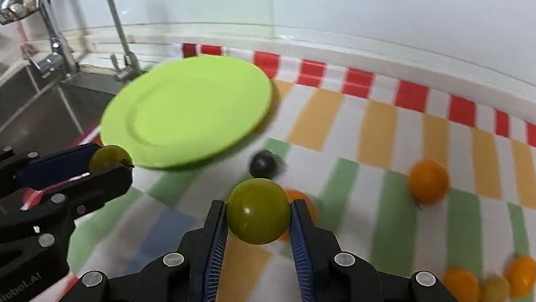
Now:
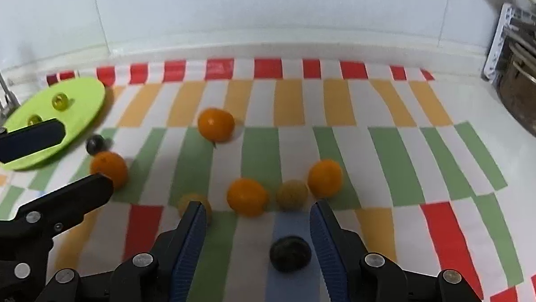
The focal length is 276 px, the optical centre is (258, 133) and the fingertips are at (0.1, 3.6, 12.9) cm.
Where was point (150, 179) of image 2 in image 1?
[342, 232]
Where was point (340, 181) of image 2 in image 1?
[535, 282]
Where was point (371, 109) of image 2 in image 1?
out of view
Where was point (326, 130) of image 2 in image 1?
[517, 210]
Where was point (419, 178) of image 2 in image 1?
out of view
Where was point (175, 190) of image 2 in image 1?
[375, 254]
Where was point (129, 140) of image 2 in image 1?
[308, 168]
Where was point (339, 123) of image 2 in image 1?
[527, 204]
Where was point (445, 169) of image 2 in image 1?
out of view
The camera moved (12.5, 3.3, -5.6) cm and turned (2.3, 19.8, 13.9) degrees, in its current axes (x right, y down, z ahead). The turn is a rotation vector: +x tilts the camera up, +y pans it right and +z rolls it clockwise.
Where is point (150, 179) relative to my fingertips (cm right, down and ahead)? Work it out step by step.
In image 1: (342, 232)
Lens distortion: too large to triangulate
Estimated depth: about 26.7 cm
Right of the camera: about -11.2 cm
Down from the camera: about 4.7 cm
Offset = (right, down, depth) - fingertips = (-11.2, 4.7, 26.7) - (0.1, 3.6, 12.9) = (-11.3, 1.1, 13.8) cm
Between the fingers? no
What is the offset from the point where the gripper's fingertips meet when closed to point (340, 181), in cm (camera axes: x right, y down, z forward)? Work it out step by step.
In image 1: (535, 282)
Lens distortion: too large to triangulate
Estimated depth: about 23.2 cm
Right of the camera: about 7.3 cm
Down from the camera: about 4.1 cm
Offset = (right, down, depth) - fingertips = (7.3, 4.1, 23.2) - (0.1, 3.6, 12.9) = (7.2, 0.5, 10.3) cm
Between the fingers? no
